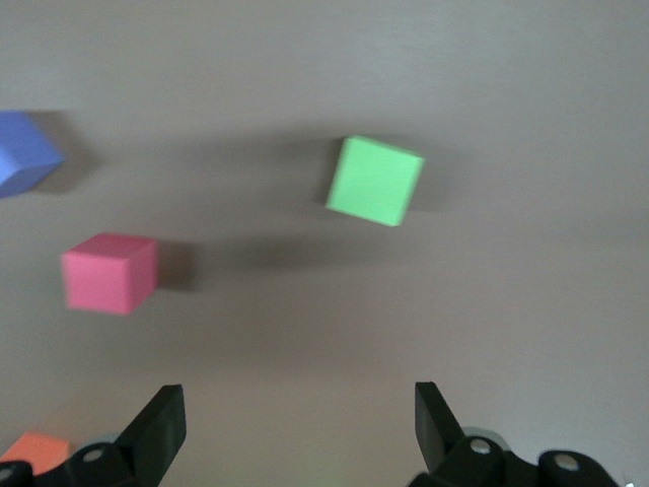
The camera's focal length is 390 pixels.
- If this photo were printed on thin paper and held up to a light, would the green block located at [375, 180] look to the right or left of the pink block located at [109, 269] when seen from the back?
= left
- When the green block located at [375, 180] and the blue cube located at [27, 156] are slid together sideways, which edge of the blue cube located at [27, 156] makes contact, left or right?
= right
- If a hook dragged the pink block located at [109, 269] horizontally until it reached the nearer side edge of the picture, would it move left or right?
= left
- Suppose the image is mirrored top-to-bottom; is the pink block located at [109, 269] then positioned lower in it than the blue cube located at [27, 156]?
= no
